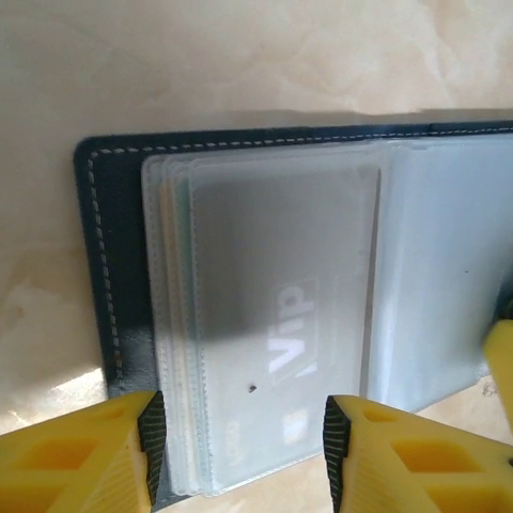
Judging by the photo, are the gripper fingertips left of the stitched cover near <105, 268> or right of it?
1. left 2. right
2.
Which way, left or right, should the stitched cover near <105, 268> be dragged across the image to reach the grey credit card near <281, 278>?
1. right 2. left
1.
